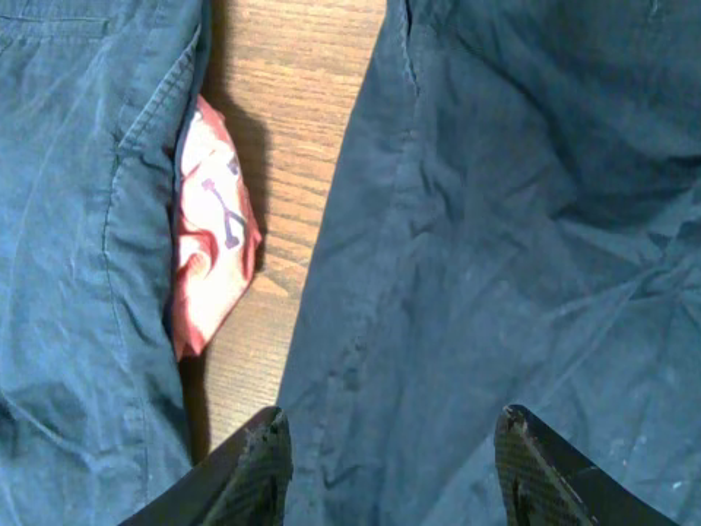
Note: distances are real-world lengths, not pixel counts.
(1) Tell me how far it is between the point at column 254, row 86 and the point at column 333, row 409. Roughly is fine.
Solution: Around 207mm.
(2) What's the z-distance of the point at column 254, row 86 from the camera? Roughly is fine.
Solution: 309mm from the camera.
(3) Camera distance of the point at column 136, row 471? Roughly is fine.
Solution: 279mm.
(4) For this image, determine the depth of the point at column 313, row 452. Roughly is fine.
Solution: It's about 278mm away.
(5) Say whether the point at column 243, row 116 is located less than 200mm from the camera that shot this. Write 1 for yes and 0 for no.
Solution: 0
